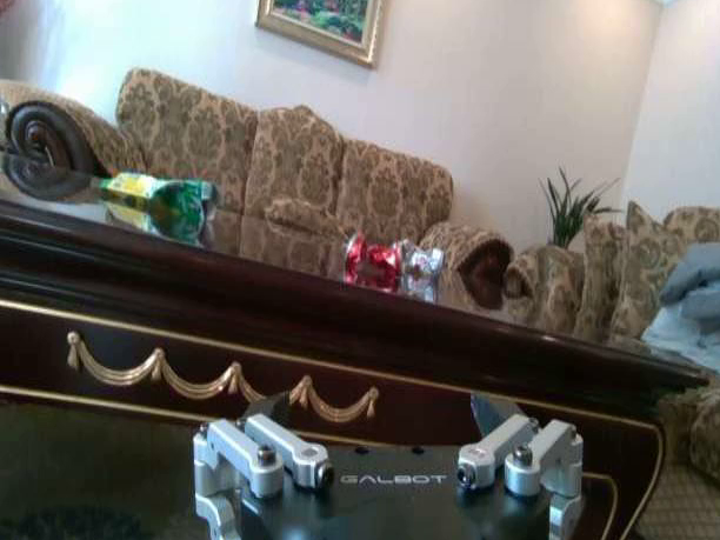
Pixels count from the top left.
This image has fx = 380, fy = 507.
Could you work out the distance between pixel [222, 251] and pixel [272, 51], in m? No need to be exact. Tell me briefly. Going straight from pixel [222, 251] to pixel [272, 51] covers 2.3 meters.
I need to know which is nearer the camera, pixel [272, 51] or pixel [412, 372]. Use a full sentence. Comparing pixel [272, 51] and pixel [412, 372], the smaller distance from the camera belongs to pixel [412, 372].
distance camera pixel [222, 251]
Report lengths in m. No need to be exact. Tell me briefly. Looking through the camera, pixel [222, 251] is about 0.6 meters away.
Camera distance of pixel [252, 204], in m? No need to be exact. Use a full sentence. Relative to the camera, pixel [252, 204] sits at a depth of 2.3 meters.
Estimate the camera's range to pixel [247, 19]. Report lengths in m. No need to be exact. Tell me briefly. The photo places pixel [247, 19] at a depth of 2.5 meters.
